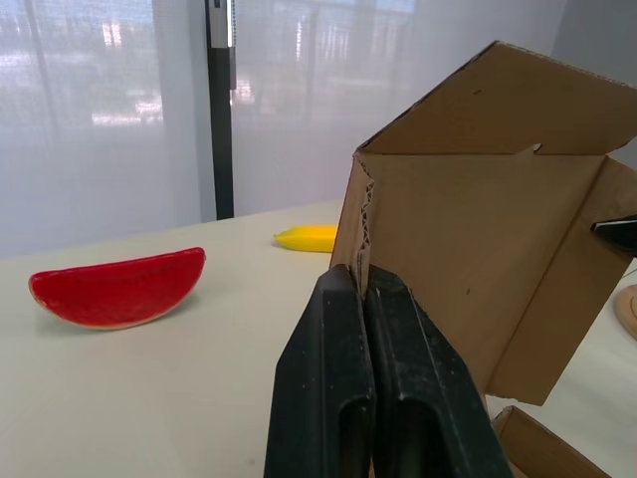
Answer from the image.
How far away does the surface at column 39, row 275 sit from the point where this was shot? The depth is 31.8 cm.
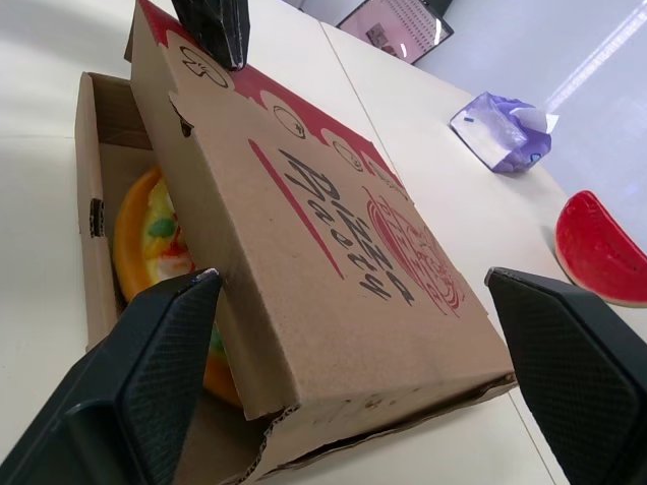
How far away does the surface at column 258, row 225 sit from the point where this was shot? The depth is 10.8 cm.
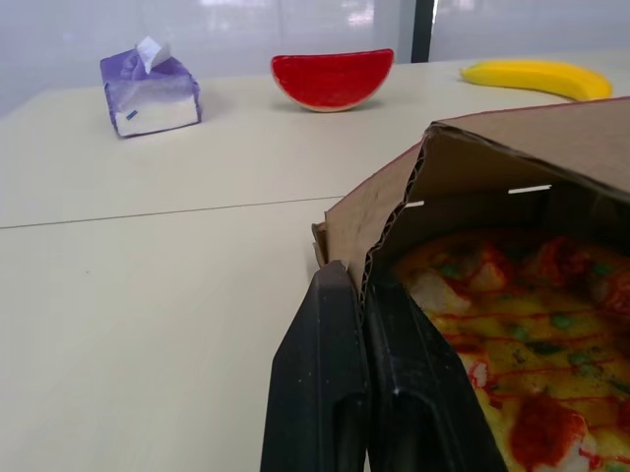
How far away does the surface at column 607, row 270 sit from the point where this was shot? The depth is 20.2 cm.
